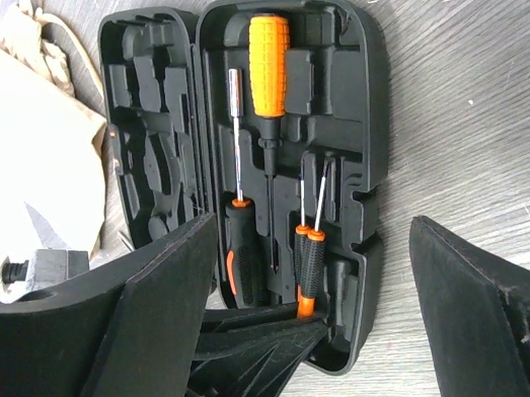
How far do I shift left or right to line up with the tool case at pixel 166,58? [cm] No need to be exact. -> left: 13 cm
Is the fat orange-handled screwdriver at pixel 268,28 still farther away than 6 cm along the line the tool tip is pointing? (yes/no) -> yes
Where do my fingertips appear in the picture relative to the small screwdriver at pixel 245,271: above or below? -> above
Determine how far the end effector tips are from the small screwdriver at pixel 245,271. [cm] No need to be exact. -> around 18 cm
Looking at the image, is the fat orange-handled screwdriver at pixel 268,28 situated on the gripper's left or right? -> left
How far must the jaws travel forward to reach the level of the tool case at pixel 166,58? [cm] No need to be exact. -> around 21 cm
